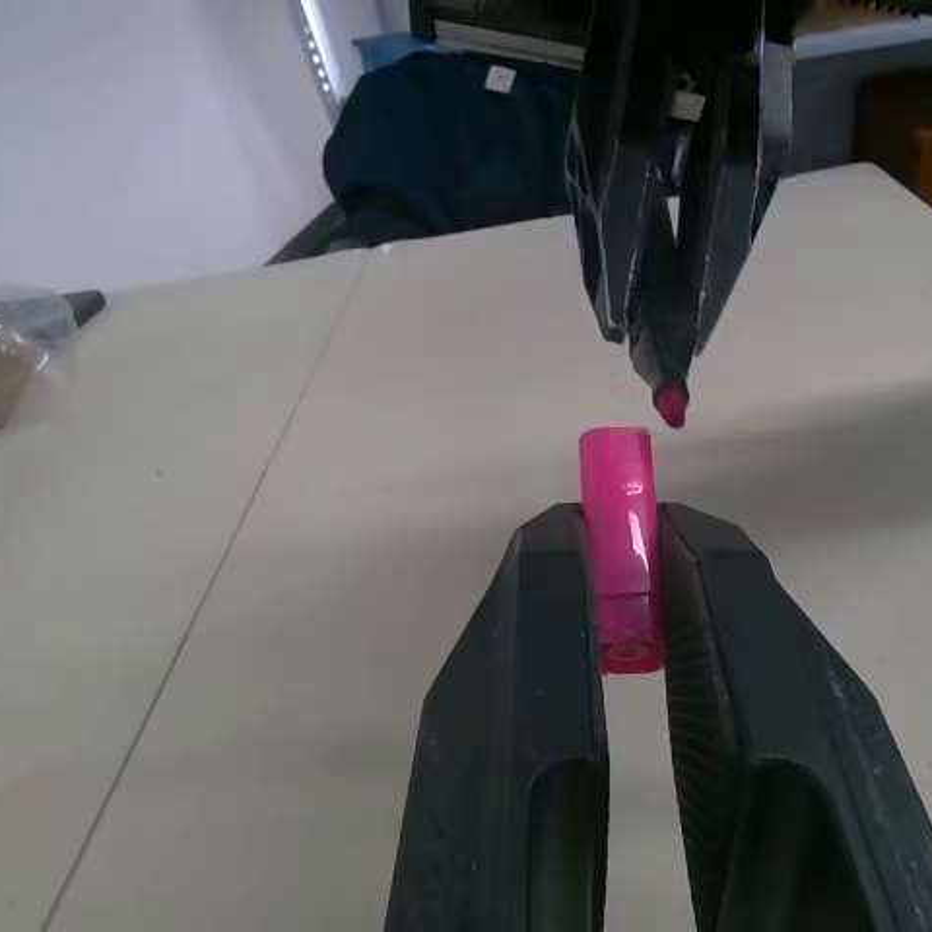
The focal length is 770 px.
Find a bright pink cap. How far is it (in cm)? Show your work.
Location: (620, 523)
Edges: (614, 428), (632, 672)
Apparent size = √((632 − 614)² + (672 − 428)²) = 245 px
Physical size ≈ 3.0 cm
Distance = focal length × physical size ÷ apparent size = 770 × 3.0 ÷ 245 = 9.4 cm
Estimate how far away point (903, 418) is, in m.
0.318
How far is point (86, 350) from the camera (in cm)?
54.1
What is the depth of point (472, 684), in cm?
6.8
